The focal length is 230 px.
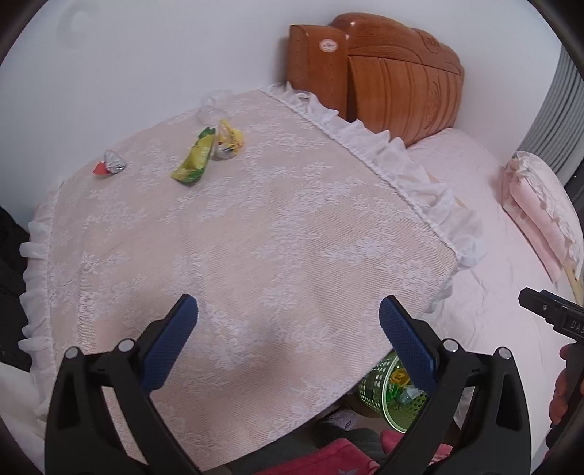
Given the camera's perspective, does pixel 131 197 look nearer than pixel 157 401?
No

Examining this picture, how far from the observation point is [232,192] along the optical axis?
0.295m

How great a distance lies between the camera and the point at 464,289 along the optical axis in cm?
54.9

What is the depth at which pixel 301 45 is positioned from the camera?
378 millimetres

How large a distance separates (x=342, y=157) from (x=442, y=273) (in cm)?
23.4

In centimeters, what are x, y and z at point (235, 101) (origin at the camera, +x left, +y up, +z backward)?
(12.5, 32.5, -45.6)

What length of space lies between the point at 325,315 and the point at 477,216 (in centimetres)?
28.5

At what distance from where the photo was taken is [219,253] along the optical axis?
245mm

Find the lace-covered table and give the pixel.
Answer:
[256, 238]

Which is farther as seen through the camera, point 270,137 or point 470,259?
point 270,137

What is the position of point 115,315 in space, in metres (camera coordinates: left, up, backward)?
(0.202, -0.091, -0.194)

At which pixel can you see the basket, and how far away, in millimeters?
[380,391], 404 millimeters

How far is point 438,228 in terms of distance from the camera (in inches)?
10.53

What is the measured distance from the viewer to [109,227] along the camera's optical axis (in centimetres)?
25.7

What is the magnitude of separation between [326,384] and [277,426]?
0.061m

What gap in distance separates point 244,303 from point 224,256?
59 mm

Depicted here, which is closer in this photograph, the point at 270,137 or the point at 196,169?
the point at 196,169

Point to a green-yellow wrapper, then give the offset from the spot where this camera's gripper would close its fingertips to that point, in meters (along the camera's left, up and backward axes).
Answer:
(195, 161), offset (0.135, 0.147, -0.168)

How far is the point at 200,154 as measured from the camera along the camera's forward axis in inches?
11.95

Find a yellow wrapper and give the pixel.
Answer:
(228,141)

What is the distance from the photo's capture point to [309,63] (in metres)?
0.405
